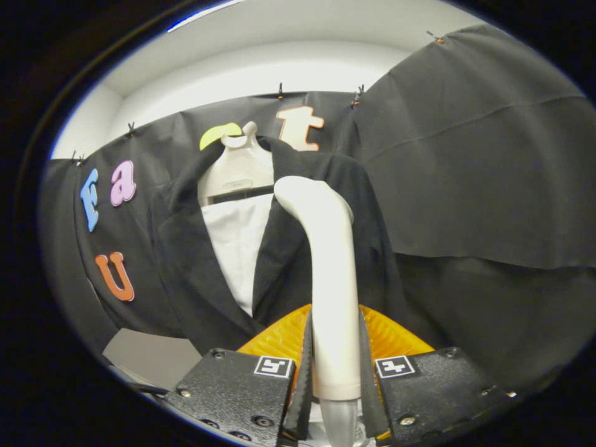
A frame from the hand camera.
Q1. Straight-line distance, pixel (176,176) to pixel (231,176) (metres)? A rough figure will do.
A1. 0.59 m

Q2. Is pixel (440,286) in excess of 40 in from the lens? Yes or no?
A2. no

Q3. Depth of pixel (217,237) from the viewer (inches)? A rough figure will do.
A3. 11 in

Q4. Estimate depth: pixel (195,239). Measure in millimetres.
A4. 267 mm

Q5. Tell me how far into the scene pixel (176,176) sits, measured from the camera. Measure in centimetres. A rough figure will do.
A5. 70 cm

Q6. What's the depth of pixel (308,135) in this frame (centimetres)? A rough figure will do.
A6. 80 cm

